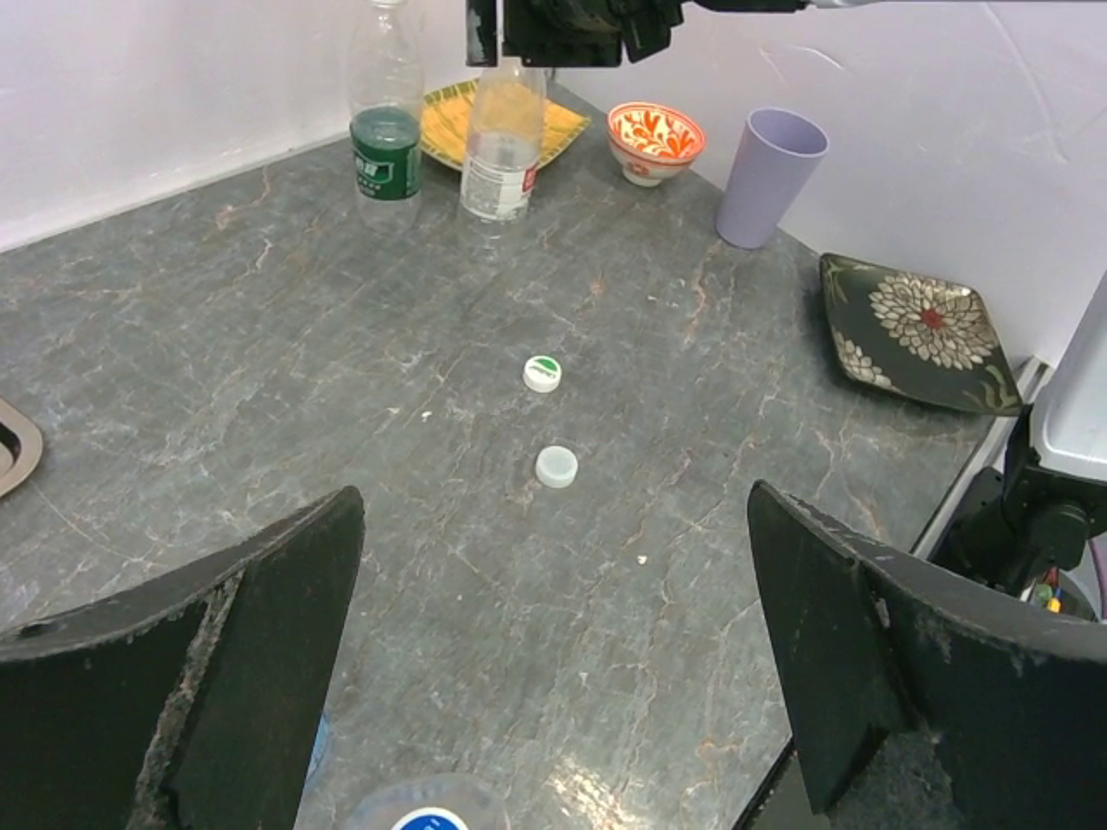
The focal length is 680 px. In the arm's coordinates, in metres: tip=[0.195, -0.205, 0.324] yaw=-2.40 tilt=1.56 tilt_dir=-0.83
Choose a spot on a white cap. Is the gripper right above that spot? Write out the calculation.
White cap: at (556, 467)
Going straight down, the gripper lands at: (468, 785)
Error right in the picture ≈ 0.048 m
Error up in the picture ≈ 0.222 m
Picture right, in the arm's axes = (cos(yaw), sin(yaw)) = (cos(-2.40), sin(-2.40)) = (-0.737, -0.675)
Picture up, in the arm's axes = (-sin(yaw), cos(yaw)) = (0.675, -0.737)
Move = error right · picture right + error up · picture up = 0.048 · (-0.737, -0.675) + 0.222 · (0.675, -0.737) = (0.114, -0.196) m
Target = tip + move = (0.195, -0.205) + (0.114, -0.196) = (0.309, -0.401) m
Length of the move = √(0.114² + (-0.196)²) = 0.227 m
Lined up (within 0.02 m)? 0.227 ≥ 0.02, so no
